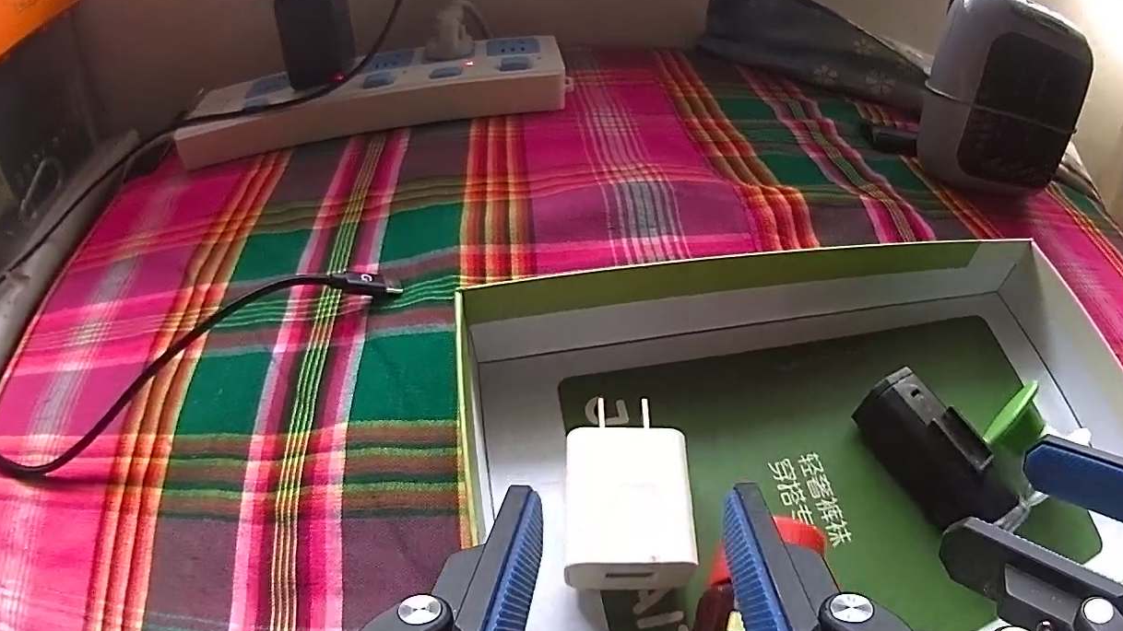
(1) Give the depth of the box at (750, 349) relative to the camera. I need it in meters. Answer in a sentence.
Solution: In this image, the depth of the box at (750, 349) is roughly 0.201 m.
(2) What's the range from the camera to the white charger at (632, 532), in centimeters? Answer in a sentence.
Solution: The white charger at (632, 532) appears at a camera distance of 13.3 cm.
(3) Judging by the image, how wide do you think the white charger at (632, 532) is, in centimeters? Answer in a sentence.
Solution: The real width of the white charger at (632, 532) is roughly 3.1 cm.
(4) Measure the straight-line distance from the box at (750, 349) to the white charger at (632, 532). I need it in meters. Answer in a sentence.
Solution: Measured in 3D, the distance from the box at (750, 349) to the white charger at (632, 532) is 0.092 m.
